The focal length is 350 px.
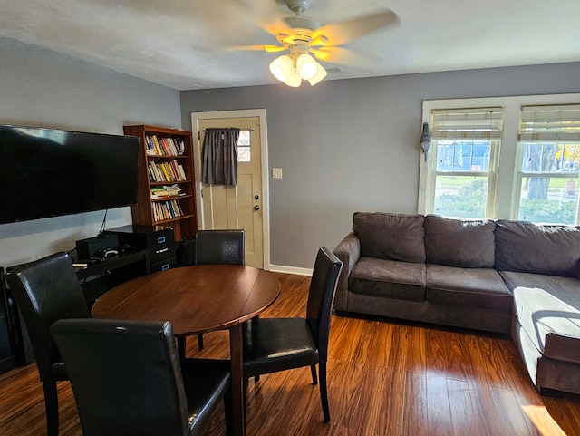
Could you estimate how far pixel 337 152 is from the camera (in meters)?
4.00

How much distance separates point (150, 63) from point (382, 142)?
2469 millimetres

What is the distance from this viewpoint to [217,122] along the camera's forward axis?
442cm

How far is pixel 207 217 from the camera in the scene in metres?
4.67

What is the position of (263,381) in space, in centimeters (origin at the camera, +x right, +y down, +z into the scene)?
(-18, 107, 227)

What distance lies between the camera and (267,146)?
4254 millimetres

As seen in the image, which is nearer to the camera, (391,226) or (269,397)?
(269,397)

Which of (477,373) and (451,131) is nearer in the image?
(477,373)

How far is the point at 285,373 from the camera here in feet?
7.73

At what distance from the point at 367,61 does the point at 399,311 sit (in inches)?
88.3

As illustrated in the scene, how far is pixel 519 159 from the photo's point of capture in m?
3.43

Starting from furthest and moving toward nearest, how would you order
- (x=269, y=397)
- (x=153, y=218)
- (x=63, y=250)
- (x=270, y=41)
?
(x=153, y=218), (x=63, y=250), (x=270, y=41), (x=269, y=397)

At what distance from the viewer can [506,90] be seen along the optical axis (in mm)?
3357

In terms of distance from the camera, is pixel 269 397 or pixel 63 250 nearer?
pixel 269 397

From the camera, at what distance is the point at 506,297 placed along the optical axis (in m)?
2.65

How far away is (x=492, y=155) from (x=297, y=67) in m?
2.42

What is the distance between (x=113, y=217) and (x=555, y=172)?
4.44 meters

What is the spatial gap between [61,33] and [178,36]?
820 millimetres

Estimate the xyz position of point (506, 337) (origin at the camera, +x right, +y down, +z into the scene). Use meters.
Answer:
(1.73, 0.96, 2.78)

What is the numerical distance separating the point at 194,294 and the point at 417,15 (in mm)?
2128

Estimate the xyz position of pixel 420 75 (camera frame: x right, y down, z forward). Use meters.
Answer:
(1.36, -1.48, 3.59)

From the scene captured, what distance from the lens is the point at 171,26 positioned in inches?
91.5

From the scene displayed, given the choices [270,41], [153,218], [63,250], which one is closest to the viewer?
[270,41]
